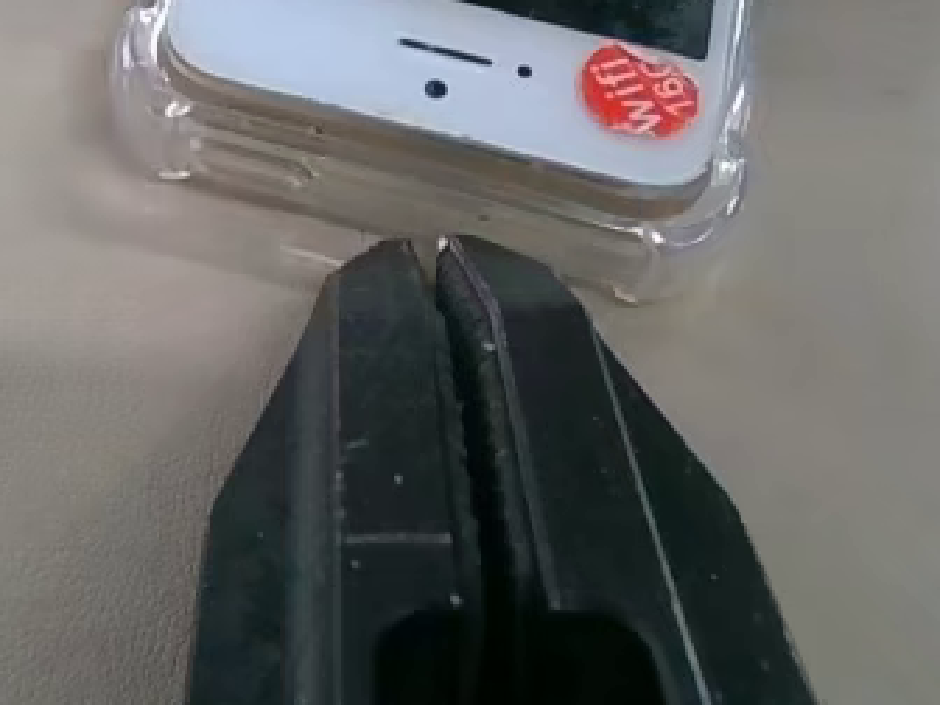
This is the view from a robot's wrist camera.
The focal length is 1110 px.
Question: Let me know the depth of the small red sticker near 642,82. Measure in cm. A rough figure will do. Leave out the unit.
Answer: 11

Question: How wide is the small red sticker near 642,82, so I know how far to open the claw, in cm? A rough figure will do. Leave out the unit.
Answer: 1

